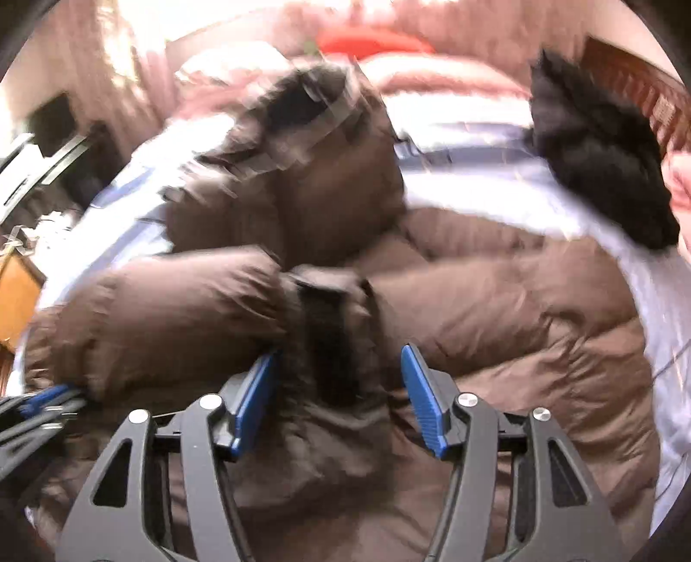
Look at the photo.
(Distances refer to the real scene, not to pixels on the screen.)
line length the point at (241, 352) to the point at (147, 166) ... 25.5 inches.
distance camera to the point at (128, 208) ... 13.4 inches.
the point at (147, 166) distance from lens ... 18.4 inches.
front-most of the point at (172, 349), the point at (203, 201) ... The point at (172, 349).
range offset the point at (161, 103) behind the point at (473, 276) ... 28.9 inches.
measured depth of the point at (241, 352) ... 3.7 inches.
